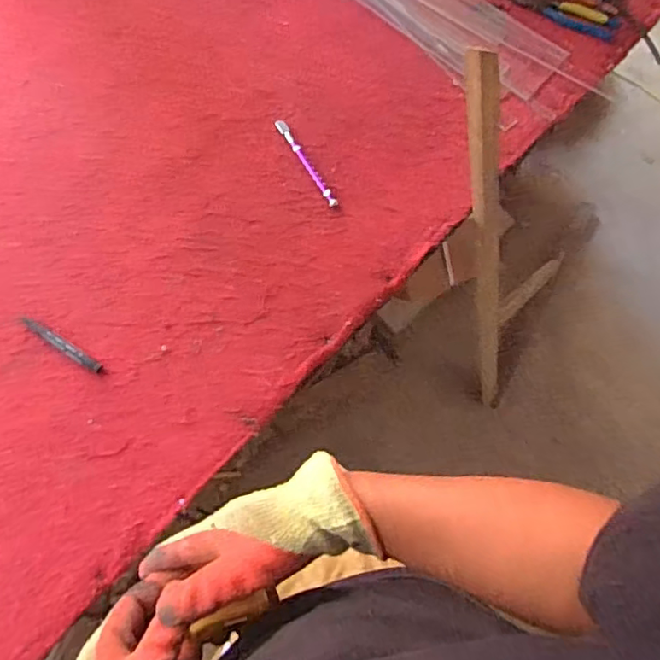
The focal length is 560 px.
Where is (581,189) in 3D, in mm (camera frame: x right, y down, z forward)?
(848, -490, 1925)

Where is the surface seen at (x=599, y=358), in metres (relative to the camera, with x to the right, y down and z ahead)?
(0.771, 0.064, 1.730)

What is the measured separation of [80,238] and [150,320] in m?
0.151

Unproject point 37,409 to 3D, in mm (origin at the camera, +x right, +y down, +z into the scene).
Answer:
(-368, 97, 695)

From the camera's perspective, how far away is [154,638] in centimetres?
48.5

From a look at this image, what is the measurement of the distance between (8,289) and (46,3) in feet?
1.704

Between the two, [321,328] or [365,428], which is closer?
[321,328]

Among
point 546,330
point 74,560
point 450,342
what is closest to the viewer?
point 74,560

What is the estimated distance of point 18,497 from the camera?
676 millimetres

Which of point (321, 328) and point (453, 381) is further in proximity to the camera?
point (453, 381)

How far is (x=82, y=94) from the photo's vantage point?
0.801m

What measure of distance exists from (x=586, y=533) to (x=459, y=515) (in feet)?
0.289

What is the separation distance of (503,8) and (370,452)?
43.64 inches

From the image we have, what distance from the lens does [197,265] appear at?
29.80 inches

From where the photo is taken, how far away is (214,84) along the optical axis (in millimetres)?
822

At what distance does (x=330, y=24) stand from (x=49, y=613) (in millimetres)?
911

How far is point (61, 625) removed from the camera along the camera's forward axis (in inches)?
26.46

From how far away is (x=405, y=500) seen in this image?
1.626ft

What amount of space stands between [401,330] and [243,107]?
86.7 cm

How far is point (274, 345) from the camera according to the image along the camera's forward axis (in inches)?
29.48

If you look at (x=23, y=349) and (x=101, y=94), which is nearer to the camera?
(x=23, y=349)

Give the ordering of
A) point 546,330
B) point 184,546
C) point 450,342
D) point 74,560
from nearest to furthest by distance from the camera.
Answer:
point 184,546
point 74,560
point 450,342
point 546,330

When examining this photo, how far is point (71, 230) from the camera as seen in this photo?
2.404 feet
